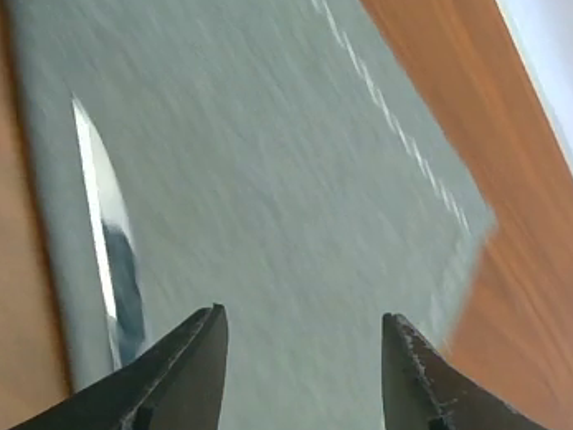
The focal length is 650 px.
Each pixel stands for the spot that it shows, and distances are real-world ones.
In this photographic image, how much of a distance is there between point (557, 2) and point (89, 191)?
383 millimetres

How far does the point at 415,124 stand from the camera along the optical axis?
40.2 centimetres

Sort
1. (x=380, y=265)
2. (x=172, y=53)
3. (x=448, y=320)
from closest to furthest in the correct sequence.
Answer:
(x=172, y=53) → (x=380, y=265) → (x=448, y=320)

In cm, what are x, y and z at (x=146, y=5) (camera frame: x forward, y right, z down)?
(26.5, -5.6, -8.4)

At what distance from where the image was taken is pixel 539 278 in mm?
568

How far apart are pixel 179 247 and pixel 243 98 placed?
76 mm

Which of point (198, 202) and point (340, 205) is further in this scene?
point (340, 205)

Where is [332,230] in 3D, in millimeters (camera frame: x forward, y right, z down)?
(361, 26, 9)

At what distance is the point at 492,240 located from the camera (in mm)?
496

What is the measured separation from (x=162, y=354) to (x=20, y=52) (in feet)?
0.53

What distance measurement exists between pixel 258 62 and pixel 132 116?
0.236 ft

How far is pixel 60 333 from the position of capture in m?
0.26

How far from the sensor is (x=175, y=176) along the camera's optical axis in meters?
0.28

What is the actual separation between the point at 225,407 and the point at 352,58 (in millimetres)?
196

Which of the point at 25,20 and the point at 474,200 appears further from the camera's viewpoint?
the point at 474,200

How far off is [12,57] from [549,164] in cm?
45.6

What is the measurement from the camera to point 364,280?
1.269 feet

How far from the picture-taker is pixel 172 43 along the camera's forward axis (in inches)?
10.83

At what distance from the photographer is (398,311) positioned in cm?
41.7

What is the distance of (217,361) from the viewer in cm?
13.9

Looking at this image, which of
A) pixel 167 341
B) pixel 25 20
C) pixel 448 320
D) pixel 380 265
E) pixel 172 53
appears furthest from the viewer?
pixel 448 320

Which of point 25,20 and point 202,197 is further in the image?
point 202,197

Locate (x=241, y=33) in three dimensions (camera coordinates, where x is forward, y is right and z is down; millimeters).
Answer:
(299, -20, -83)
